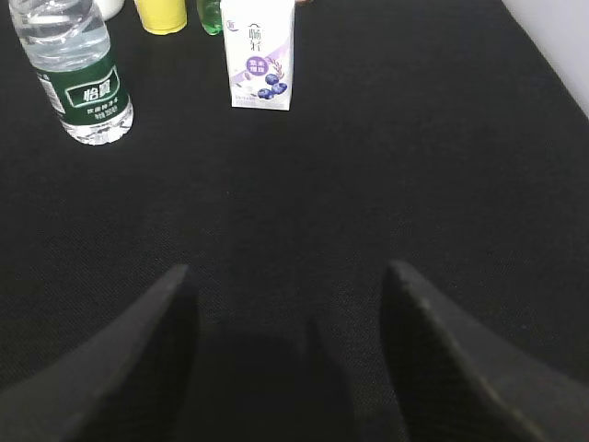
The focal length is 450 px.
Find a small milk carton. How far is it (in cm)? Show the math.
Location: (259, 54)
Opposite edges: (225, 55), (293, 55)
Size in pixels = 293 − 225 = 68 px
Actual size ≈ 5.3 cm
Depth = focal length × actual size / size in pixels = 450 × 5.3 / 68 = 35.1 cm
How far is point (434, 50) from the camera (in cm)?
44.3
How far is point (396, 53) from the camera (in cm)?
43.7
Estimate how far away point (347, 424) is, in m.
0.235
